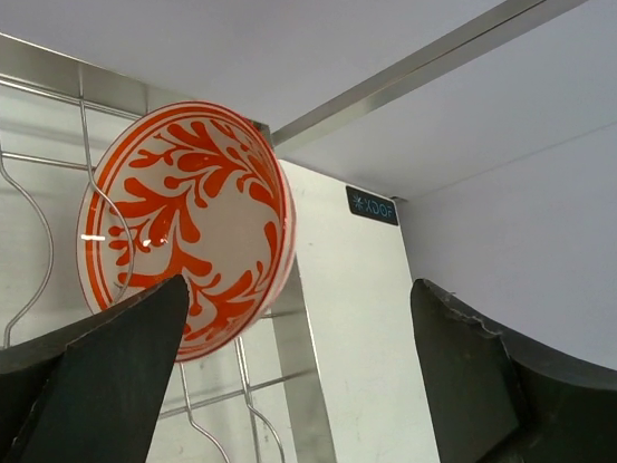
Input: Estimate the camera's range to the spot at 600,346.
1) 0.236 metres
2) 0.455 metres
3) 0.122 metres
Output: 2
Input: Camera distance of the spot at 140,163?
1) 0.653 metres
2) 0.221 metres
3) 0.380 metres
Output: 2
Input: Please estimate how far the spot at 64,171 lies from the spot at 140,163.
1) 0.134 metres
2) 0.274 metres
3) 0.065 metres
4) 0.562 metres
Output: 3
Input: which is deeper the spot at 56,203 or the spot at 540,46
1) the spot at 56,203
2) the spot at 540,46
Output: 2
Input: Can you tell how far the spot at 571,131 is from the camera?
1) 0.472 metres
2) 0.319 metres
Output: 1
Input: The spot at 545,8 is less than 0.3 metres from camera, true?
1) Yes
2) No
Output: 1
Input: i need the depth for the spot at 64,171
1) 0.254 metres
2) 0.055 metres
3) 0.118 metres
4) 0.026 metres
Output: 1
